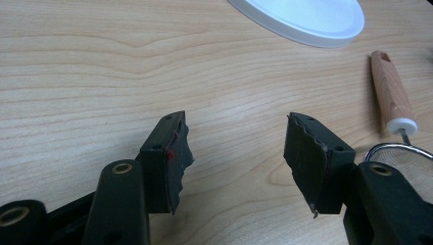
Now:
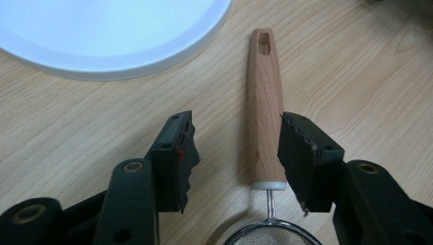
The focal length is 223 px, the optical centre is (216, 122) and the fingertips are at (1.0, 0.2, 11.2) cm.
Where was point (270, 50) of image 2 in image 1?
[389, 61]
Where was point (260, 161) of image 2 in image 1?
[397, 107]
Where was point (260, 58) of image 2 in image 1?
[385, 62]
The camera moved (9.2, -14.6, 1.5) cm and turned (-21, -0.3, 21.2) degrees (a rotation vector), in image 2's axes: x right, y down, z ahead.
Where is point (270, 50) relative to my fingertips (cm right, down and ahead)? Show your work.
In image 1: (389, 61)
Lens distortion: small
Corrected for the turn = (389, 61) rotated by (21, 0.3, -21.2) degrees = (377, -123)
Shift in y = -123 - 50 = -173 px
Pixels from centre = -123 - 122 = -245 px
Depth = (focal length * move down - pixels from centre * move ahead) / shift = (223 * (-14.6) - (-245) * 1.5) / (-173) = (-3255.8 - (-367.5)) / (-173) = -2888.3 / (-173) = 16.7 cm
Right of the camera = (x - centre x) * depth / focal length = (270 - 216) * 16.7 / 223 = 4.0 cm
Down from the camera = (y - centre y) * depth / focal length = (50 - 122) * 16.7 / 223 = -5.4 cm
Offset = (right, down, depth) - fingertips = (4.0, -5.4, 16.7) - (1.0, 0.2, 11.2) = (3.0, -5.6, 5.5) cm
Would closing now pinch that exact spot? no
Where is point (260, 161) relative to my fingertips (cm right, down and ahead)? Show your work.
In image 1: (397, 107)
Lens distortion: small
Corrected for the turn = (397, 107) rotated by (21, 0.3, -21.2) degrees = (392, -60)
Shift in y = -60 - 161 = -221 px
Pixels from centre = -60 - 122 = -182 px
Depth = (focal length * move down - pixels from centre * move ahead) / shift = (223 * (-14.6) - (-182) * 1.5) / (-221) = (-3255.8 - (-273)) / (-221) = -2982.8 / (-221) = 13.5 cm
Right of the camera = (x - centre x) * depth / focal length = (260 - 216) * 13.5 / 223 = 2.7 cm
Down from the camera = (y - centre y) * depth / focal length = (161 - 122) * 13.5 / 223 = 2.4 cm
Offset = (right, down, depth) - fingertips = (2.7, 2.4, 13.5) - (1.0, 0.2, 11.2) = (1.7, 2.2, 2.3) cm
Would closing now pinch that exact spot? no
